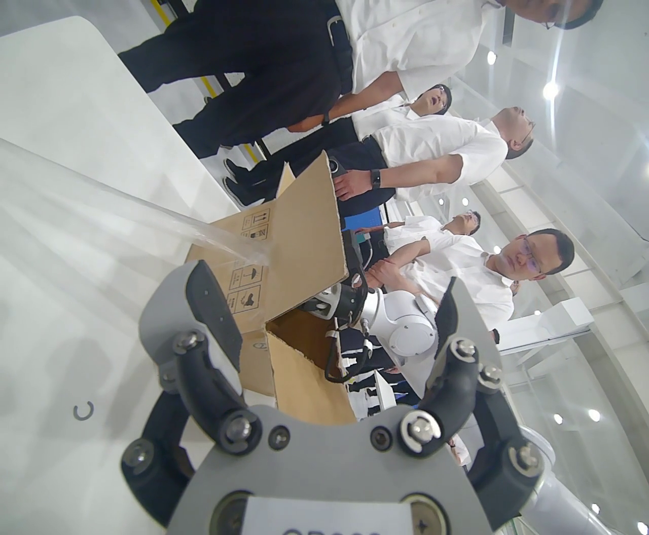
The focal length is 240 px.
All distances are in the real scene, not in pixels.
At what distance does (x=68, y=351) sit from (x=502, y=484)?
33.9cm

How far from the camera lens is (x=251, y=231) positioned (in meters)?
0.371

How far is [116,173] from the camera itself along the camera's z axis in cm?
31.4

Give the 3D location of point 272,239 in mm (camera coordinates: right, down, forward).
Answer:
(-79, -41, 342)

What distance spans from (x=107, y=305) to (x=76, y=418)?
11.6 cm

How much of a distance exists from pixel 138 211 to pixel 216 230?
2.95 inches

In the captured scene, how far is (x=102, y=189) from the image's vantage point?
207 mm

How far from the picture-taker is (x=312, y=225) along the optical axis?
0.930 feet

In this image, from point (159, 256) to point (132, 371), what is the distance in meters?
0.161

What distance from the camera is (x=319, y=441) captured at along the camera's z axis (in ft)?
0.188

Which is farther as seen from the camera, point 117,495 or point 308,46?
point 308,46

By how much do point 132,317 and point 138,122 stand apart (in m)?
0.311

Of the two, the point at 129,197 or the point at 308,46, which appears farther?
the point at 308,46

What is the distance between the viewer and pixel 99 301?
25.8 cm

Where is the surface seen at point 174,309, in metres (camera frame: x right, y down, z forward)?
(-0.053, 0.014, 0.081)

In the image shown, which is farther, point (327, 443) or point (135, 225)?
point (135, 225)

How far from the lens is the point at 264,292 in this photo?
11.30 inches

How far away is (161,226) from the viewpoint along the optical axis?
23.8 centimetres

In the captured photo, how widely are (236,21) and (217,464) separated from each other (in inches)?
39.89

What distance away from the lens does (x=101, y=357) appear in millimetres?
244

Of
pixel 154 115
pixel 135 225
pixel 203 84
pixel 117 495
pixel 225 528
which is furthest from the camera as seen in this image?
pixel 203 84

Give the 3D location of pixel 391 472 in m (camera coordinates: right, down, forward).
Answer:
(0.014, 0.046, 0.052)

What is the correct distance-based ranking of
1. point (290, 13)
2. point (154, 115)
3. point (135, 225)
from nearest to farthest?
point (135, 225) < point (154, 115) < point (290, 13)
